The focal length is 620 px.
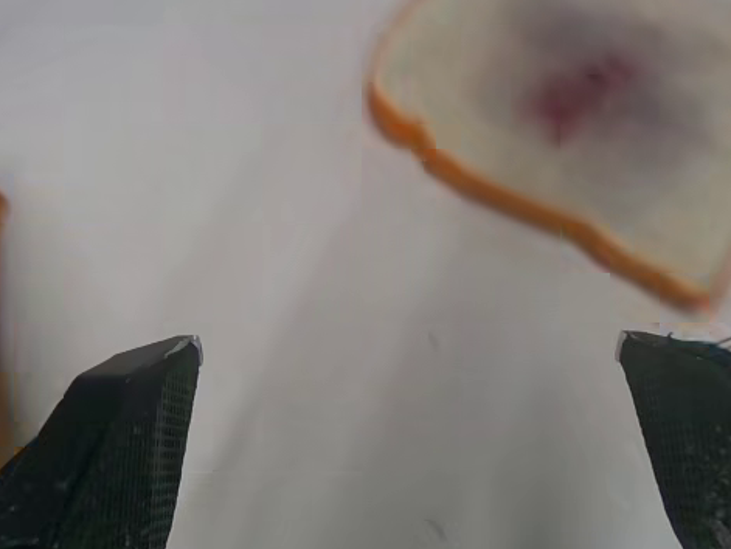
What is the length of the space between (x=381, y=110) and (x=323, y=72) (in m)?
0.04

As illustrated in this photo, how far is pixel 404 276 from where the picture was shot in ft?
0.62

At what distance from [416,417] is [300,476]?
0.04 metres

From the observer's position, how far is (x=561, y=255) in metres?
0.18

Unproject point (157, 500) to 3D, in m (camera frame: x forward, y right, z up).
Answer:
(0.081, -0.028, -0.031)

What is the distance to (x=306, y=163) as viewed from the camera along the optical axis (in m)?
0.21

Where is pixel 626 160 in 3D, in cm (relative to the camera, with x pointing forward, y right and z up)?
(18.7, 7.9, 3.4)

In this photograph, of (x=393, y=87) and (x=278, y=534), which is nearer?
(x=278, y=534)

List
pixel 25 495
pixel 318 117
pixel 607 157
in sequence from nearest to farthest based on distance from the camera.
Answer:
pixel 25 495 < pixel 607 157 < pixel 318 117

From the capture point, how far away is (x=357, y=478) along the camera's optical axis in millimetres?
163

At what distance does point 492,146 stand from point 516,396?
3.08 inches

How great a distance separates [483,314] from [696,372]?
3.90 inches

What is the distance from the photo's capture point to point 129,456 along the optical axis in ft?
0.23

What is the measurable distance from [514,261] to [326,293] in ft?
0.19

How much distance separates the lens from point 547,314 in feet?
0.58

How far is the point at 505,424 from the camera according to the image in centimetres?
16.3

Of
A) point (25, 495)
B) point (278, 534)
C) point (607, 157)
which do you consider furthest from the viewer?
point (607, 157)

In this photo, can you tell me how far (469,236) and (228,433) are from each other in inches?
3.65

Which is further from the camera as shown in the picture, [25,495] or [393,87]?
[393,87]

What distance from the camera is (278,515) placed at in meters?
0.16

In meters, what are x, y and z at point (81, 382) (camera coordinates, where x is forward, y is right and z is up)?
(0.073, -0.034, -0.013)

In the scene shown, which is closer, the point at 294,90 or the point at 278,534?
the point at 278,534

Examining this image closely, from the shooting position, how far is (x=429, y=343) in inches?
6.98
